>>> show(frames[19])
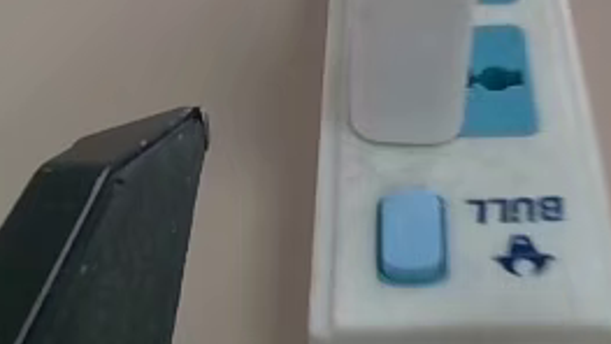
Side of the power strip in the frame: right.
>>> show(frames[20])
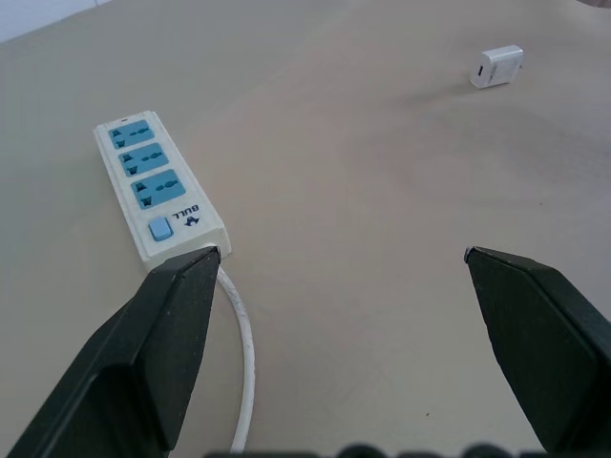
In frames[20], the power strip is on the left.
